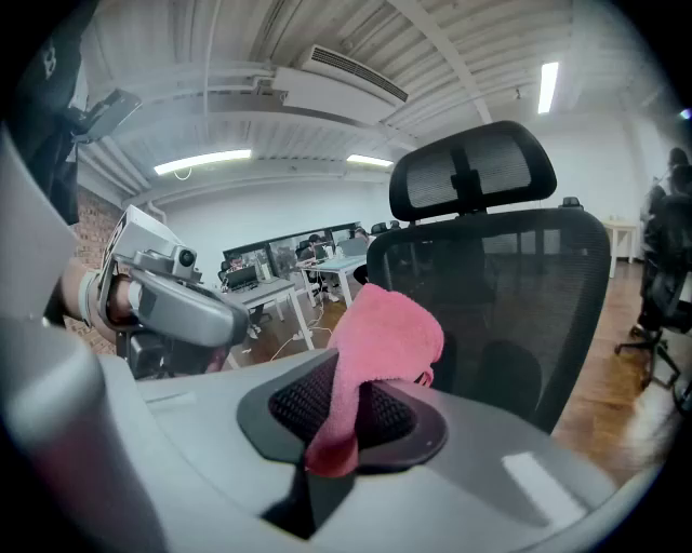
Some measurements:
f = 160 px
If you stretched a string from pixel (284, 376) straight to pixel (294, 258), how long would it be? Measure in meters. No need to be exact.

3.83

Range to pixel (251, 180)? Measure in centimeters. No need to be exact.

247

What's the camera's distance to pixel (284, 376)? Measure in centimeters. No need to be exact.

6

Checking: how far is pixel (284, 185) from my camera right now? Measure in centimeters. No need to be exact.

325

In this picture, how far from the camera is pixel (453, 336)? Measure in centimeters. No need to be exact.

28

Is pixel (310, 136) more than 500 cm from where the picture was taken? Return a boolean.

false

